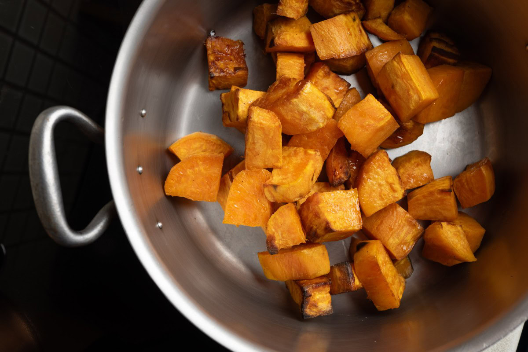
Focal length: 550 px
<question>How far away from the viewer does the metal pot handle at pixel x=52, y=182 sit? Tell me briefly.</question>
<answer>The depth is 43.2 centimetres.</answer>
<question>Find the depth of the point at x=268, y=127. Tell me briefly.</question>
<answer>Maybe 49.6 centimetres.</answer>
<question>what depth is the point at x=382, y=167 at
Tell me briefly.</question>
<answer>Looks like 53.1 centimetres.</answer>
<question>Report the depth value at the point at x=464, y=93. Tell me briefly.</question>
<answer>The camera is 57.5 centimetres from the point at x=464, y=93.</answer>
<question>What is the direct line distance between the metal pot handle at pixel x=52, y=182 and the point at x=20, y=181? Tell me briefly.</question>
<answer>It comes to 16.7 centimetres.</answer>
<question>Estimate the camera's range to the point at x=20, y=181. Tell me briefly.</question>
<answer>Maybe 57.5 centimetres.</answer>
